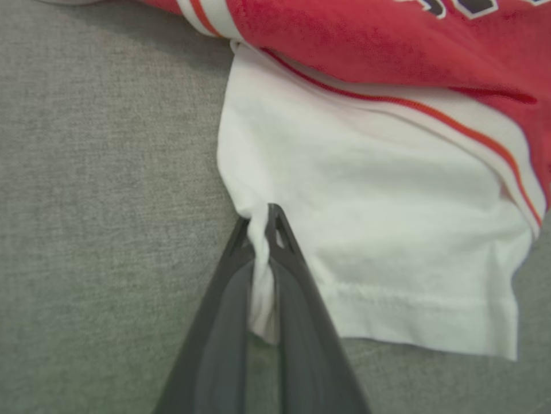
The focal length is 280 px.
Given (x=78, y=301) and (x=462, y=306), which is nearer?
(x=78, y=301)

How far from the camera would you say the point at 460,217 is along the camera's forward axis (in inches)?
4.18

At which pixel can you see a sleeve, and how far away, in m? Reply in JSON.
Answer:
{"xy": [375, 230], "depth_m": 0.101}

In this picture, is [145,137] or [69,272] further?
[145,137]

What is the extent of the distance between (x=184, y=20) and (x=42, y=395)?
0.507 feet

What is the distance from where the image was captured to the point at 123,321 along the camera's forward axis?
0.256ft

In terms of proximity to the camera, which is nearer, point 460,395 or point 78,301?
point 78,301

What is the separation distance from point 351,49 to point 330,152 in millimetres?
39

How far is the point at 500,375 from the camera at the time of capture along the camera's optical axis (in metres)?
0.108

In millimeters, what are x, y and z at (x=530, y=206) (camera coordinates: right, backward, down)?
(98, -111, 0)

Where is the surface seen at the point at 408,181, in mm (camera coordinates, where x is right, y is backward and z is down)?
(49, -106, -10)

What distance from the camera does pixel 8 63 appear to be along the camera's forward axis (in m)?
0.097

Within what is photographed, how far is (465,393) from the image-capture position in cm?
10.2

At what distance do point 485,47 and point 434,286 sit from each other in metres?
0.139

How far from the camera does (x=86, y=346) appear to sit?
0.241 feet

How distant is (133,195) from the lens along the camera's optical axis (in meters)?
0.091

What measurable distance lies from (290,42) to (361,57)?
27mm

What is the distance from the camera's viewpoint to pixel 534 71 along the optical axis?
0.504ft
